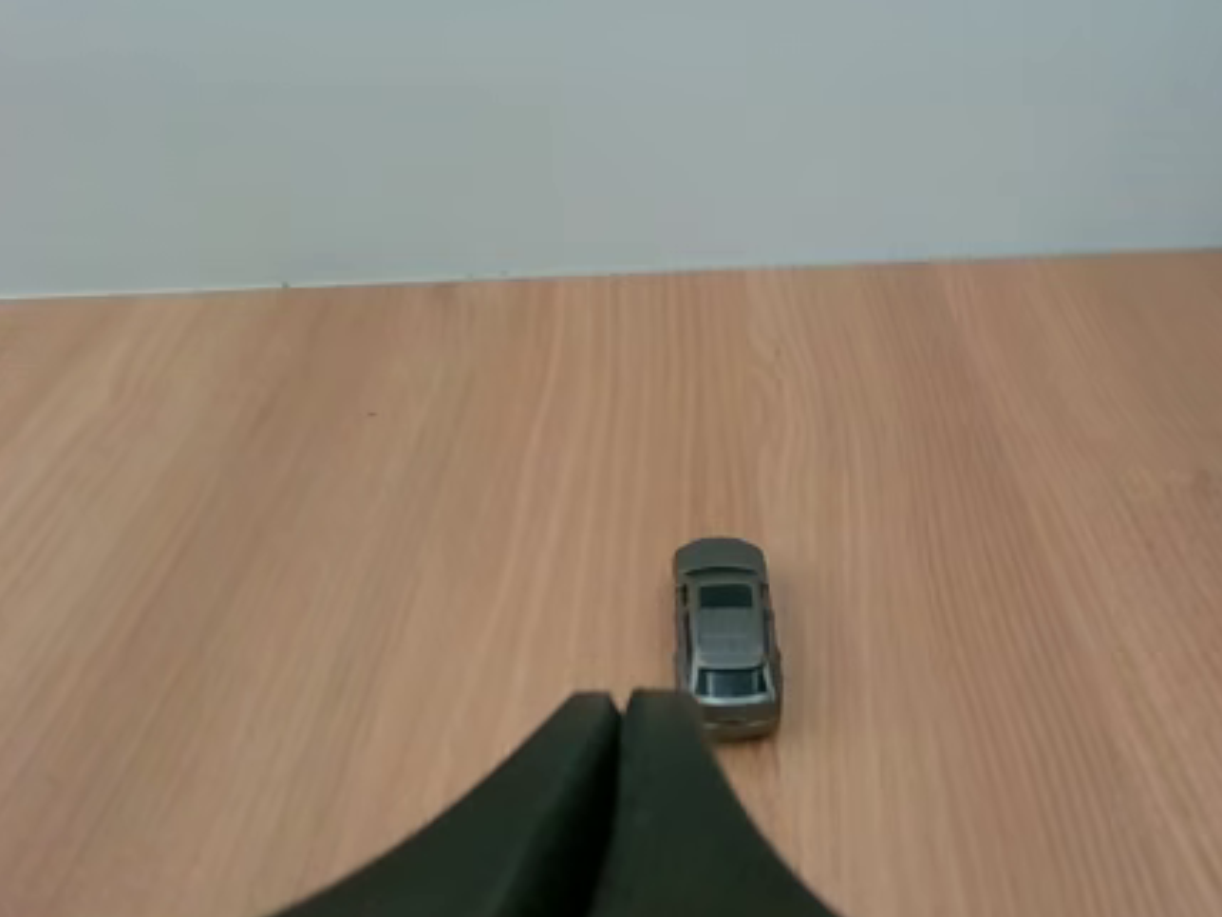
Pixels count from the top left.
Can you estimate how wide the car actually is in inches? Approximately 1 inch.
How much distance separates the camera from the car in inches? Approximately 11 inches.
